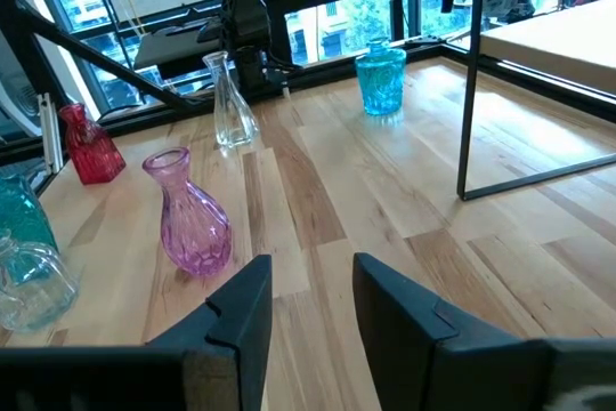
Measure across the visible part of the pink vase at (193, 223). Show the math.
Real span ~ 11.4 cm
Endpoints: (173, 147), (207, 276)
Span in pixels = sqrt((207 - 173)**2 + (276 - 147)**2) = 133 px
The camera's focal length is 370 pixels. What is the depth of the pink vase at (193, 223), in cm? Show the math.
Distance = focal length * real span / span in pixels = 370 * 11.4 / 133 = 31.7 cm
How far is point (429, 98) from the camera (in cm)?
55.6
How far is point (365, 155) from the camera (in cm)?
45.5
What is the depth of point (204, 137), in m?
0.62
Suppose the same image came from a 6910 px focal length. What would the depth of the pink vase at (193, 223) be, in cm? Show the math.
Distance = focal length * real span / span in pixels = 6910 * 11.4 / 133 = 592.3 cm
